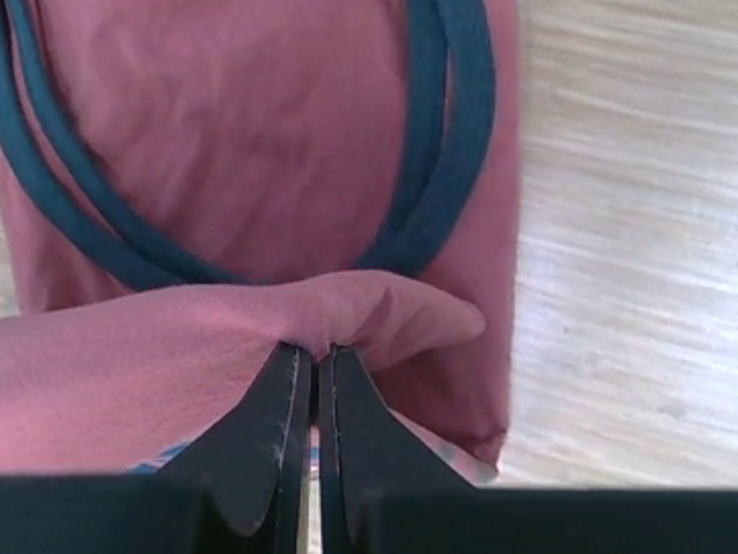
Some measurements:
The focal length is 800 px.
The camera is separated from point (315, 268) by 325 mm.
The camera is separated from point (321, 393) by 115 mm.
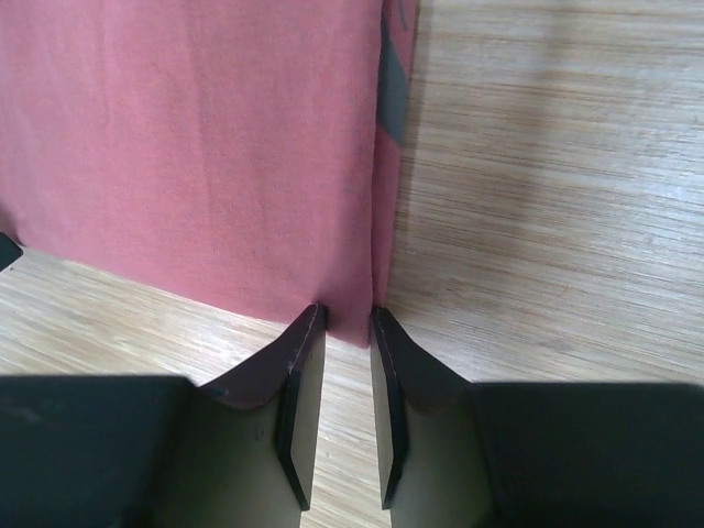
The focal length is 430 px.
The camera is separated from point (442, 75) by 108 mm.
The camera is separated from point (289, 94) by 112 mm.
